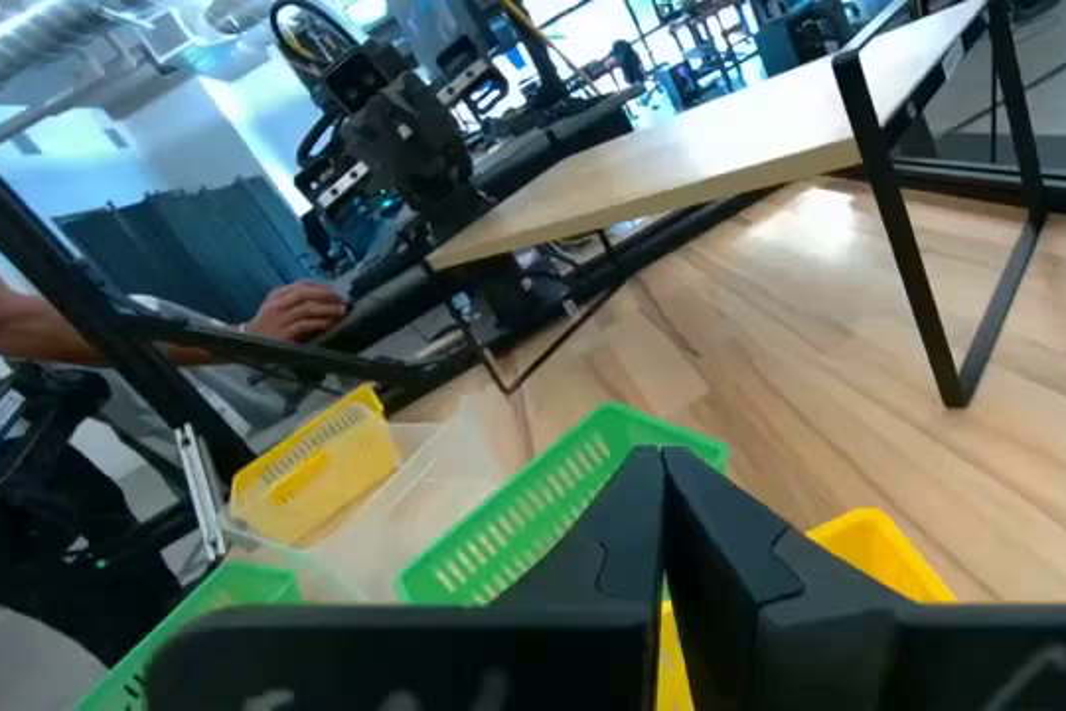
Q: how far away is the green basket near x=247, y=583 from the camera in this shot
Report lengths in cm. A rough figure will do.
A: 44 centimeters.
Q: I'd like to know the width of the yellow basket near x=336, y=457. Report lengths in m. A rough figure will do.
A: 0.08 meters.
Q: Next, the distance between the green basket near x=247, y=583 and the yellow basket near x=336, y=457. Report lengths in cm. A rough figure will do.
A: 15 centimeters.
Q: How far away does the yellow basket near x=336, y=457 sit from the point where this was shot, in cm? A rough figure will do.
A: 57 centimeters.
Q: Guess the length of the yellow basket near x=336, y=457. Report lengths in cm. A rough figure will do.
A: 14 centimeters.
